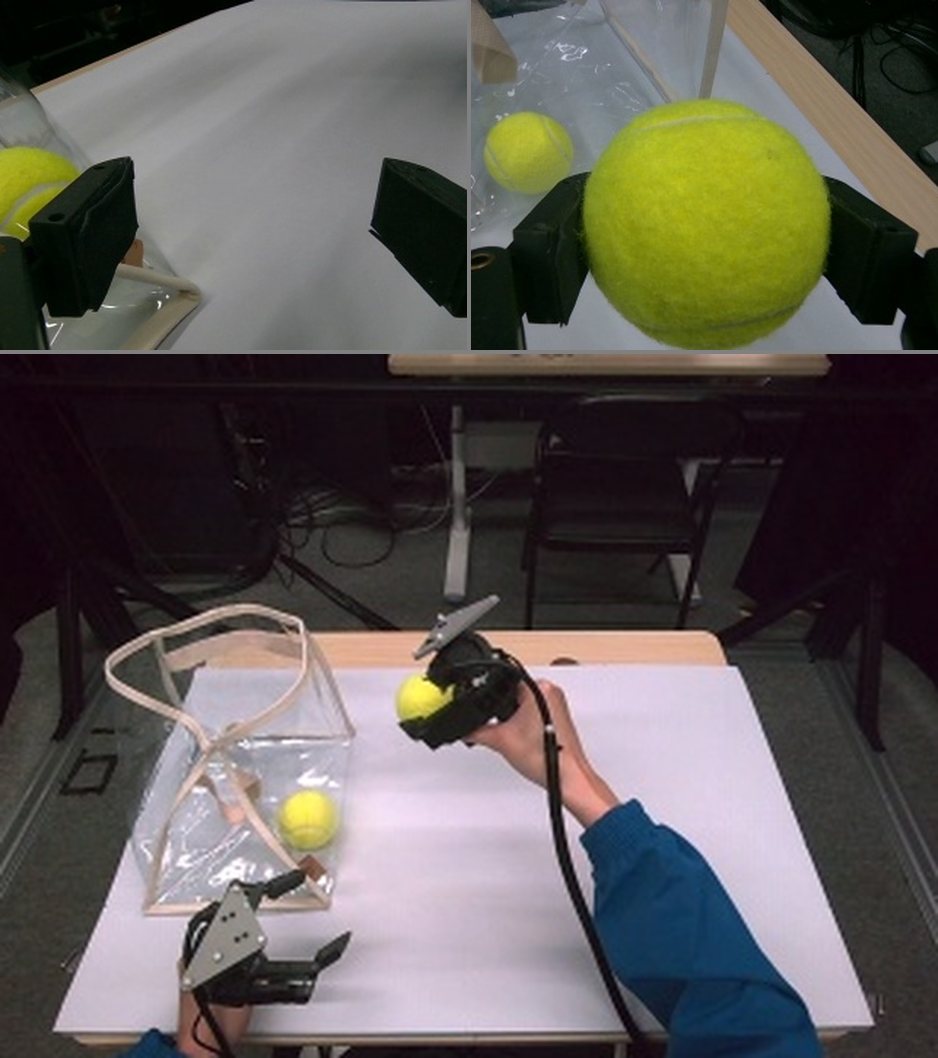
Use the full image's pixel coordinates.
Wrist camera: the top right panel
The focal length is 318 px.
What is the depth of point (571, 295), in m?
0.075
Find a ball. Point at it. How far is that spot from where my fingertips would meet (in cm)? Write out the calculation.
Where the fingertips would meet: at (697, 193), depth ≈ 11.2 cm
Ball: at (706, 222), depth ≈ 6.5 cm
Ahead = object depth - fingertip depth = 6.5 - 11.2 = -4.7 cm
Right of the fingertips ≈ -0.2 cm
Down from the fingertips ≈ 0.3 cm
Distance = √(ahead² + right² + down²) = √((-4.7)² + (-0.2)² + 0.3²) = 4.7 cm
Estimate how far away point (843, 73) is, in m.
1.321
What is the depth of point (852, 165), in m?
0.344
